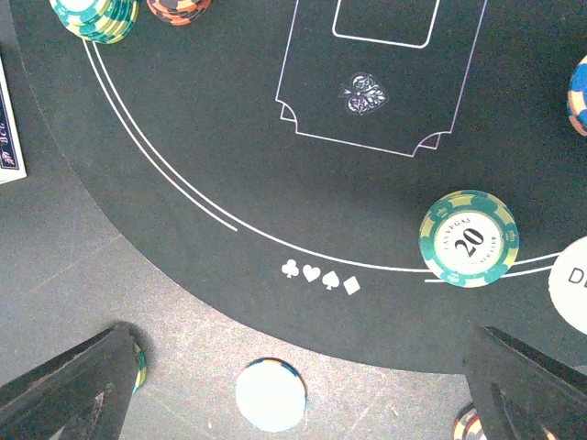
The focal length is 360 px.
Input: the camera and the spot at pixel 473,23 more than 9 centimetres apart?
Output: Yep
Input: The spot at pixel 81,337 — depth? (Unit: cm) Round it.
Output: Around 23 centimetres.
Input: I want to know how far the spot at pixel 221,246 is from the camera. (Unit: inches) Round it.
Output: It's roughly 8 inches from the lens.
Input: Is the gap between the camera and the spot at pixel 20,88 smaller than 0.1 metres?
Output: Nope
